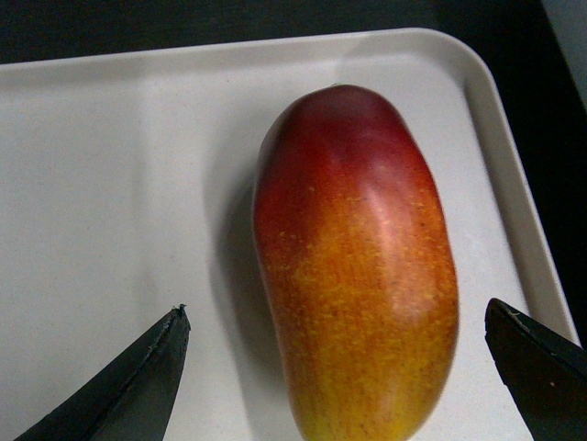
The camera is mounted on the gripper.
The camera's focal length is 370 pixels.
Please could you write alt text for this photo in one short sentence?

A red and orange mango-like fruit lies on a white tray between two black gripper fingers.

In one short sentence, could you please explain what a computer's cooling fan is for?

It moves air through the computer to carry heat away from its parts.

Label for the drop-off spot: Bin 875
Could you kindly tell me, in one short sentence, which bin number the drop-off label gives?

The label gives bin number 875.

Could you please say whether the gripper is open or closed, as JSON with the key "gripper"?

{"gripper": "open"}

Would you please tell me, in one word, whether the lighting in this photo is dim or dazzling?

Dim

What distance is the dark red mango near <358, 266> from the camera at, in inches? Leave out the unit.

3.7

